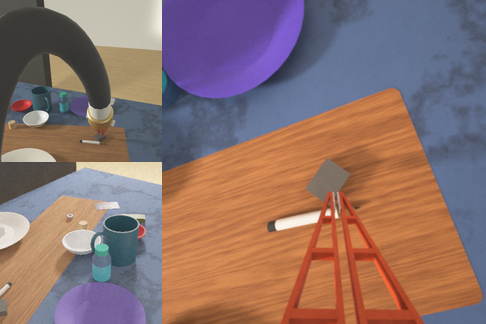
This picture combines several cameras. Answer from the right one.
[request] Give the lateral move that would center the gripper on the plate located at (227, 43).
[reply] For the plate located at (227, 43): 12.9 centimetres left.
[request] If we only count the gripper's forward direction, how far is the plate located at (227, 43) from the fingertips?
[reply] 11.0 centimetres in the pointing direction.
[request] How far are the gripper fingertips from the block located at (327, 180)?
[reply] roughly 1.7 centimetres
